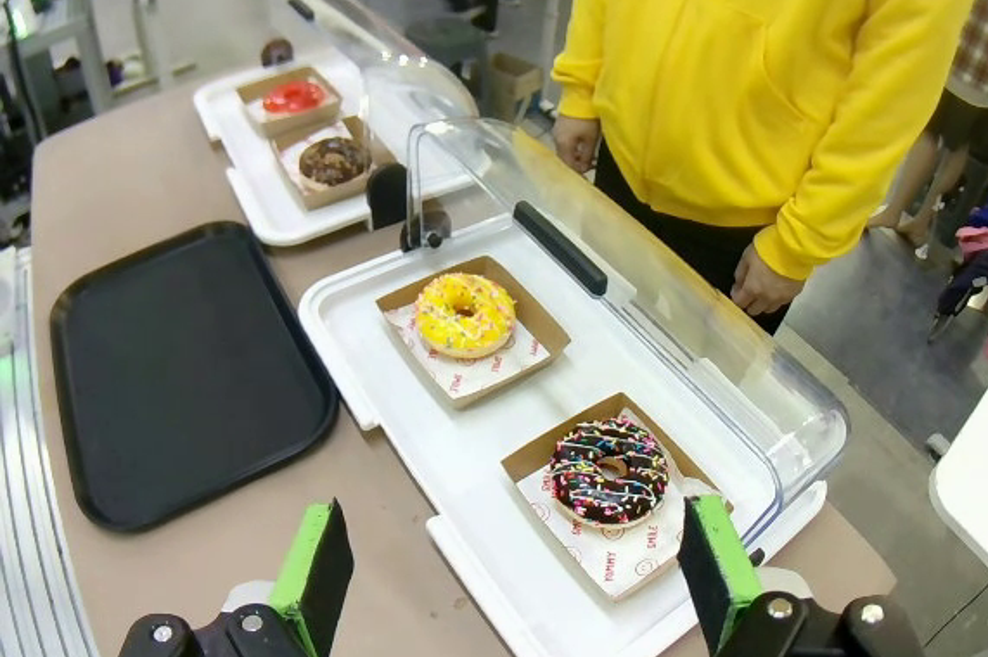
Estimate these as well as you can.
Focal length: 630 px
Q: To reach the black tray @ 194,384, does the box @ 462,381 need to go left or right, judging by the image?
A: left
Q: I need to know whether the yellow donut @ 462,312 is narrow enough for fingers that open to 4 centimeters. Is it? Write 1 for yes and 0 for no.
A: 0
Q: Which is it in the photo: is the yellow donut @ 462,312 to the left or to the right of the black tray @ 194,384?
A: right
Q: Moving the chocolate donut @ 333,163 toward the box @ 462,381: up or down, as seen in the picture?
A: down
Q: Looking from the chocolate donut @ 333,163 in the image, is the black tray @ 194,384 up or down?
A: down
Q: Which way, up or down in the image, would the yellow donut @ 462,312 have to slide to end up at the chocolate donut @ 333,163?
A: up
